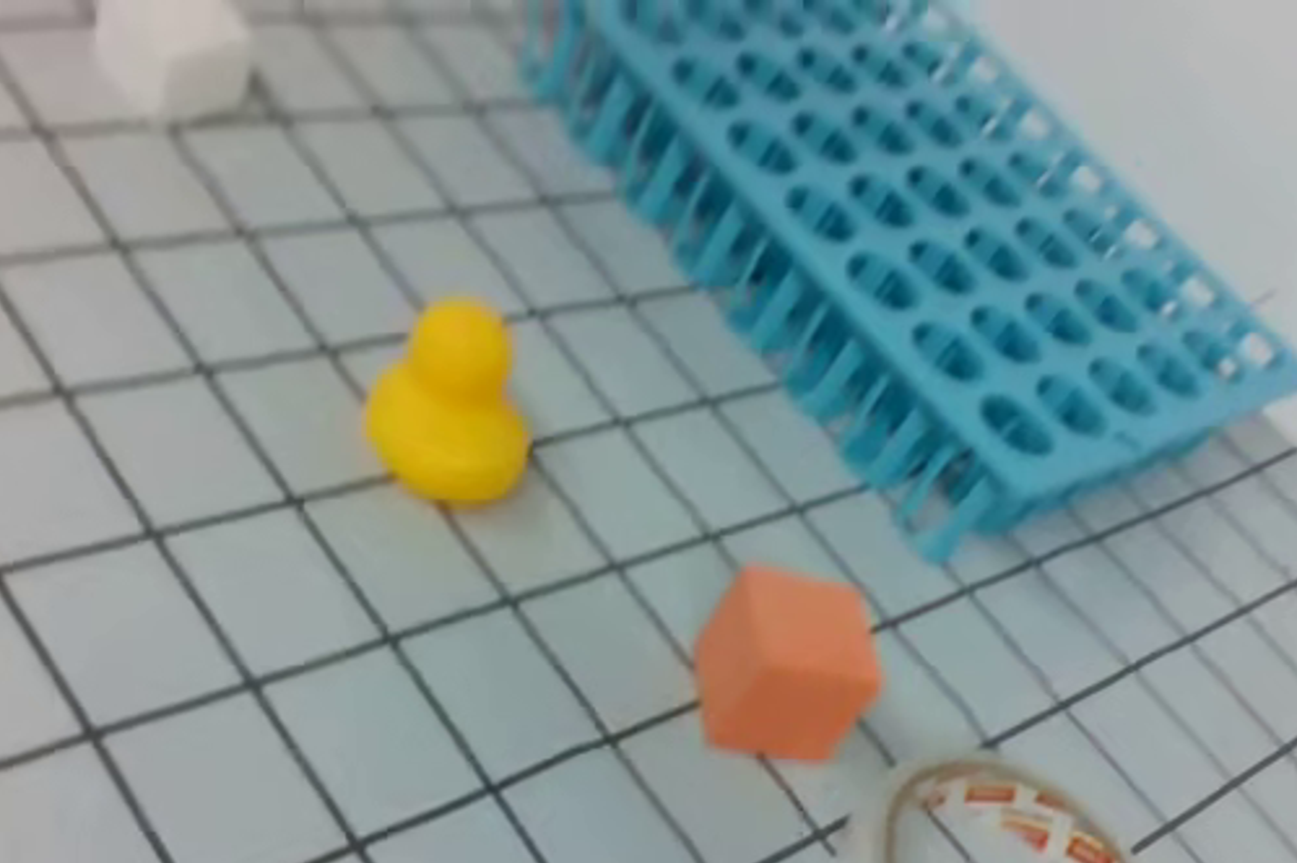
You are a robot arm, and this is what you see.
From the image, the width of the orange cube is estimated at 64 mm.
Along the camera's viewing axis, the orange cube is 413 mm out.
